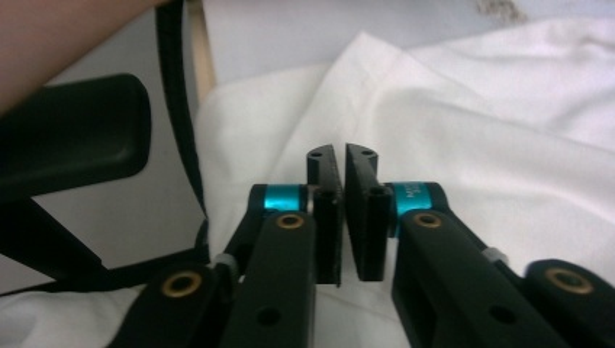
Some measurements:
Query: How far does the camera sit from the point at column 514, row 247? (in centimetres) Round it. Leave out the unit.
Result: 11
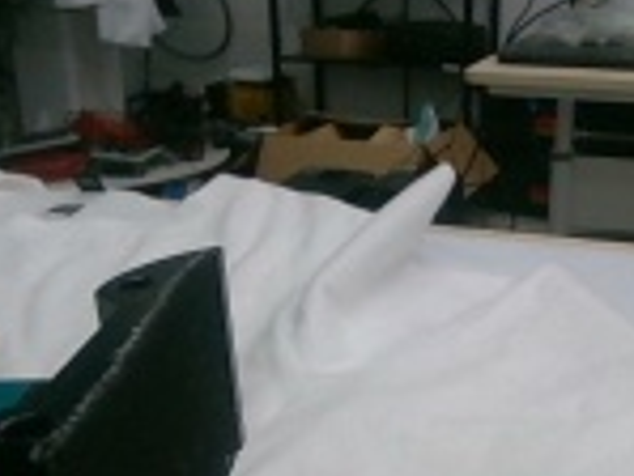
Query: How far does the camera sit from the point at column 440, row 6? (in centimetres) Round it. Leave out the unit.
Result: 332
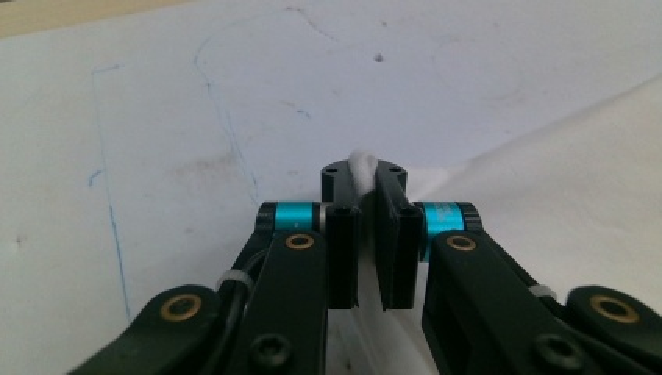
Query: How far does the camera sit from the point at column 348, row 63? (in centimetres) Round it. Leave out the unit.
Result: 18
